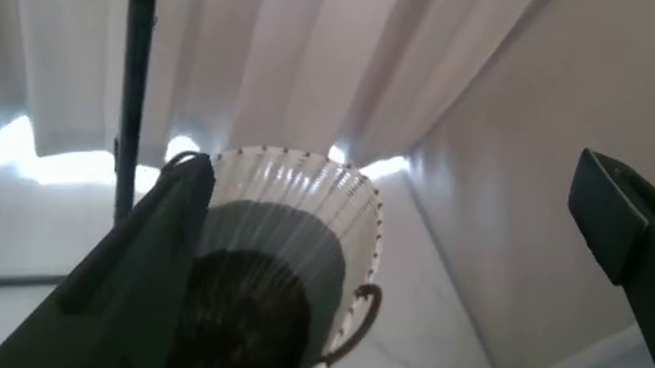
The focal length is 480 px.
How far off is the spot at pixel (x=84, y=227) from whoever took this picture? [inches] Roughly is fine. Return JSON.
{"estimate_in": 42}
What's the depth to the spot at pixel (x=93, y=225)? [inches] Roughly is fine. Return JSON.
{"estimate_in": 43}
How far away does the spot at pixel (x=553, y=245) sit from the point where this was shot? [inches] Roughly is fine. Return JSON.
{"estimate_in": 44}
